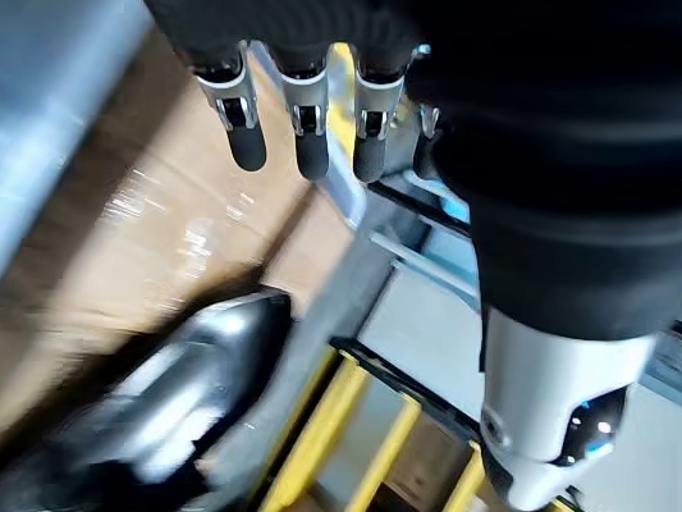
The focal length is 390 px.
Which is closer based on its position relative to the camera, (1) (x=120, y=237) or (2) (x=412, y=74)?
(2) (x=412, y=74)

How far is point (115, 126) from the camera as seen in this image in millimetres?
266

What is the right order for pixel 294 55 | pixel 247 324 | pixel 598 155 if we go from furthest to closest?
pixel 247 324 → pixel 294 55 → pixel 598 155

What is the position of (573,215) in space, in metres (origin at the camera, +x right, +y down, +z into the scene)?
(0.037, -0.006, 0.060)

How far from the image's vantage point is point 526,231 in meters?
0.067

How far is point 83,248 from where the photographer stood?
0.856 feet

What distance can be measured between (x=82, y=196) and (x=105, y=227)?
0.078 feet

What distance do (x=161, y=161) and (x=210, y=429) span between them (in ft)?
1.132

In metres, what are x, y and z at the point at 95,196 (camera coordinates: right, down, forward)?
(-0.158, -0.038, 0.261)

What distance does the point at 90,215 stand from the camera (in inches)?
10.23

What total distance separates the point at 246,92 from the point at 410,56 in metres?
0.055

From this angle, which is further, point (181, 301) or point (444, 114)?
point (181, 301)

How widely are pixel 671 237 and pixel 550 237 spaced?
0.017 metres

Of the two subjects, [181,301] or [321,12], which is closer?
[321,12]

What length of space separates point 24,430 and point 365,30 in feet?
1.156

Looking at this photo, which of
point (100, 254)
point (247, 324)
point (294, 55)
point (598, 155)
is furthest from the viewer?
point (247, 324)

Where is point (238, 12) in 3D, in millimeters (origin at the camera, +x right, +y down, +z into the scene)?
(-20, -48, 80)

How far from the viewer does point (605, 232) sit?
6.0cm

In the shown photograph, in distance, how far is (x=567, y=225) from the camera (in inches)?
2.42

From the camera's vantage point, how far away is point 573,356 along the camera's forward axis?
0.249 feet

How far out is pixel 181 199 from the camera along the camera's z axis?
30.2cm

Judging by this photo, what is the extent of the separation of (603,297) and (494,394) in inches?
1.76

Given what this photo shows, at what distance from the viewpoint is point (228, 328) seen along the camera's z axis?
446 millimetres
